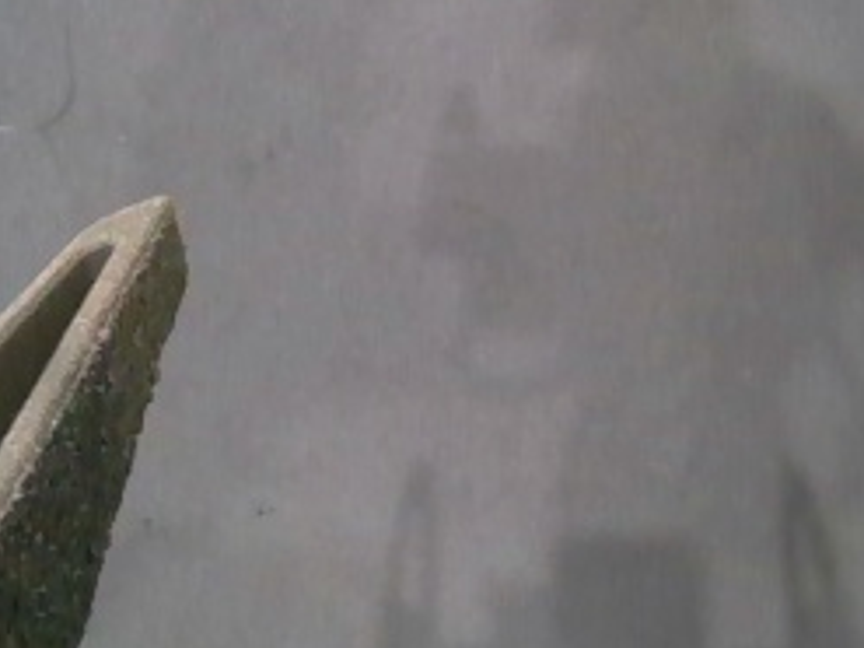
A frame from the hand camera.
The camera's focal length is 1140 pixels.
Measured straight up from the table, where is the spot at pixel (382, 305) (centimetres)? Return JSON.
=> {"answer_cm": 0.0}
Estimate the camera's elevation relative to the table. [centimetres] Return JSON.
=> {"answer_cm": 33.6}
